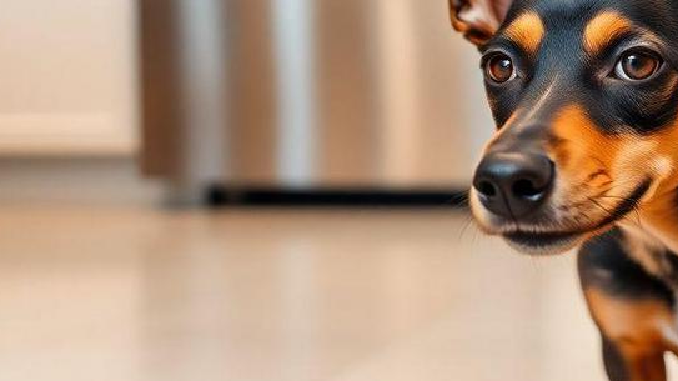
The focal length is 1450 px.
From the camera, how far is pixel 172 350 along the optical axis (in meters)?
2.19

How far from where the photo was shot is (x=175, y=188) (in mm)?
4880

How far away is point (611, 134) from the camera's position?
41.1 inches

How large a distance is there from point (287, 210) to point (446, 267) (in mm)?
1557

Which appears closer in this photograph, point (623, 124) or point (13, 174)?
point (623, 124)

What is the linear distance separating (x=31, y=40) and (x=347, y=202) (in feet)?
3.76

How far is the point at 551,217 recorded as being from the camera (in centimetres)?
99

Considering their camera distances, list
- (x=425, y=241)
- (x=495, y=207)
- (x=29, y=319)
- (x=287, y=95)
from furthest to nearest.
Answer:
1. (x=287, y=95)
2. (x=425, y=241)
3. (x=29, y=319)
4. (x=495, y=207)

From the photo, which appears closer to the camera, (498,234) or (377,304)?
(498,234)

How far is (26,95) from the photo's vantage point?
4892 millimetres

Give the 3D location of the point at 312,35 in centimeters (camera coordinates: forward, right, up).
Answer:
(447, -8, 47)

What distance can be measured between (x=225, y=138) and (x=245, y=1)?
42cm

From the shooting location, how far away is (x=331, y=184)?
178 inches

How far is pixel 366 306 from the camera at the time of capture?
259 cm

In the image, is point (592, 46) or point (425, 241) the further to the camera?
point (425, 241)

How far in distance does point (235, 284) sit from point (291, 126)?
164cm

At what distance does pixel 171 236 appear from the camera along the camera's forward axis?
3891 mm

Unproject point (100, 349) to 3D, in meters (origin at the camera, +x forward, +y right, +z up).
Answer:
(2.21, -0.35, -0.24)

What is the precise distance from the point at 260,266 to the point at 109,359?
109 cm

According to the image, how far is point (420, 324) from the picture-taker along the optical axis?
2383mm

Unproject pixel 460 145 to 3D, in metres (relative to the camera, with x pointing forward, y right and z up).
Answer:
(4.34, 0.36, 0.13)

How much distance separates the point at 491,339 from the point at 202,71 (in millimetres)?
2517

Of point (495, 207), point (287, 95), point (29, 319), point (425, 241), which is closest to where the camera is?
point (495, 207)
